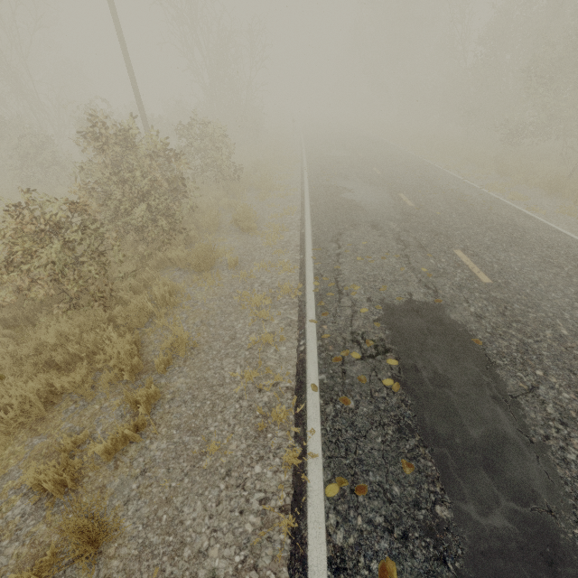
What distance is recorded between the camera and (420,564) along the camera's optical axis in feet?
8.12

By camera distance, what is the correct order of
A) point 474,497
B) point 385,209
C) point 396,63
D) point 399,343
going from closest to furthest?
1. point 474,497
2. point 399,343
3. point 385,209
4. point 396,63

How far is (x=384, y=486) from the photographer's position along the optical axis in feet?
9.78

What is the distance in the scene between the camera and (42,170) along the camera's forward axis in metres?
14.9

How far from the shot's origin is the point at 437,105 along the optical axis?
33531 mm

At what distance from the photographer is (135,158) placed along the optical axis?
7387 mm

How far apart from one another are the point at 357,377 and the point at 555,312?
155 inches

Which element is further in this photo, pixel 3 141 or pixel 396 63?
pixel 396 63

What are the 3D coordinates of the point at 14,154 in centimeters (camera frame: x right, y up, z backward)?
(-1304, 638, -1375)

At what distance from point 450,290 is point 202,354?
486cm

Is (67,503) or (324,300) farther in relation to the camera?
(324,300)

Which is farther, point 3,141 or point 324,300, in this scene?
point 3,141

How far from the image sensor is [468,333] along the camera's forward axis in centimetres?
471

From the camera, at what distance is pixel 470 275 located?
6.18 m

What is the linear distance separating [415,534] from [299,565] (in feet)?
3.58

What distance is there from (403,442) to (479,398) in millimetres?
1243

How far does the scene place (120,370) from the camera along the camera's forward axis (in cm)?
443

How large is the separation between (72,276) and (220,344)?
296 cm

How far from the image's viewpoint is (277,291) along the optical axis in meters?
6.26

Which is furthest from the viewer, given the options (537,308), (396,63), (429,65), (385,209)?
(429,65)
